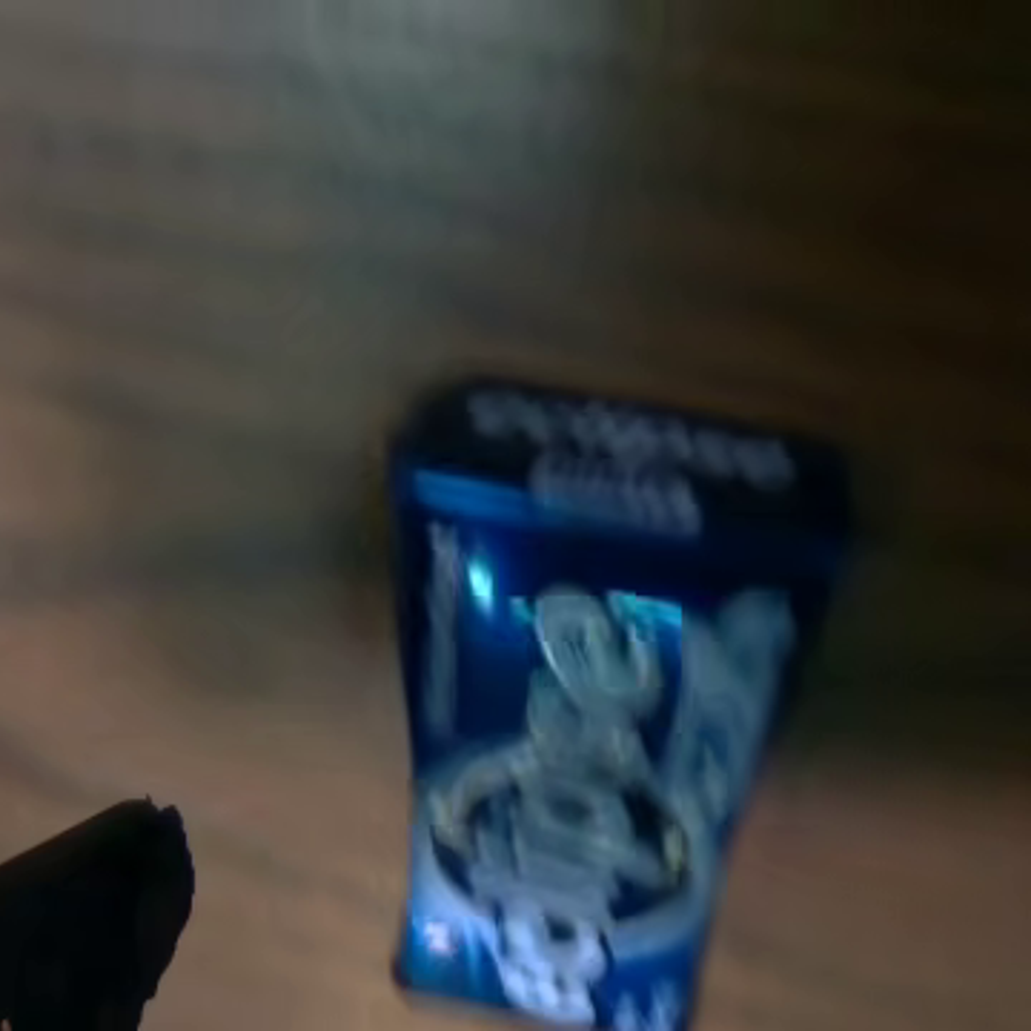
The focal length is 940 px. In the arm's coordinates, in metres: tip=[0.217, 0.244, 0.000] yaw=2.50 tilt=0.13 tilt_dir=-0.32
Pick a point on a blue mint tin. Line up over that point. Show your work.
Blue mint tin: at (620, 528)
Going straight down, the gripper lands at: (633, 812)
Gap right in the picture ≈ -0.002 m
Gap up in the picture ≈ 0.036 m
Picture right, in the arm's axes = (cos(yaw), sin(yaw)) = (cos(2.50), sin(2.50)) = (-0.801, 0.598)
Picture up, in the arm's axes = (-sin(yaw), cos(yaw)) = (-0.598, -0.801)
Move = gap right * picture right + gap up * picture up = -0.002 * (-0.801, 0.598) + 0.036 * (-0.598, -0.801) = (-0.020, -0.030) m
Goal = tip + move = (0.217, 0.244) + (-0.020, -0.030) = (0.197, 0.214) m
Distance to move = sqrt((-0.020)^2 + (-0.030)^2) = 0.036 m
Already lined up (within 0.02 m)? 0.036 >= 0.02, so no
